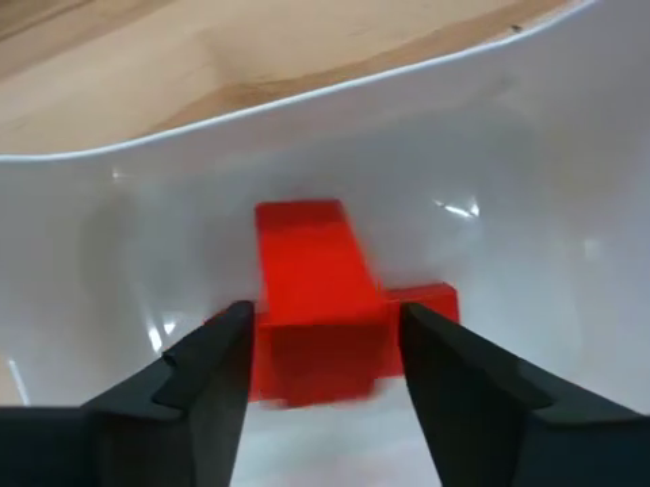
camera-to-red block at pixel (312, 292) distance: 4.3 inches
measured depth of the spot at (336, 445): 7.0 inches
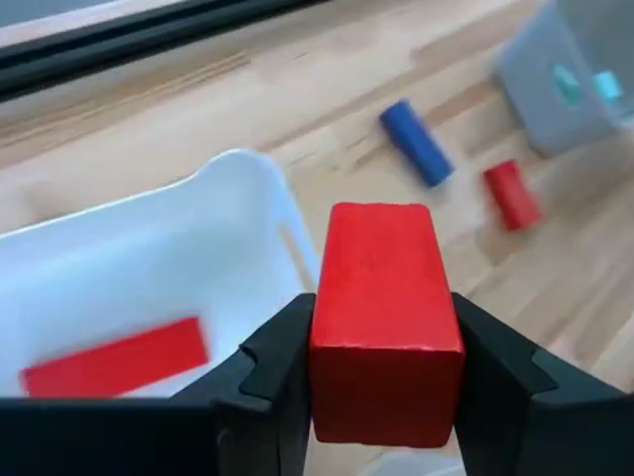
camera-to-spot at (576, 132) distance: 15.1 inches
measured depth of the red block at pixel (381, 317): 3.2 inches
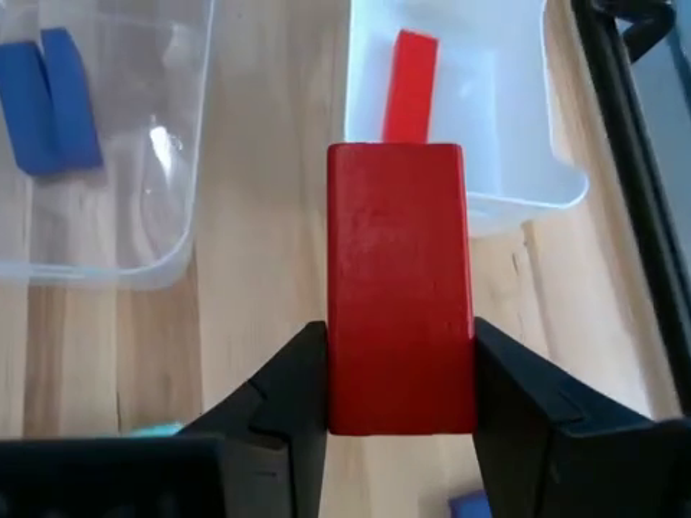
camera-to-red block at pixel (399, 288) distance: 3.7 inches
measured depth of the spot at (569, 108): 14.7 inches
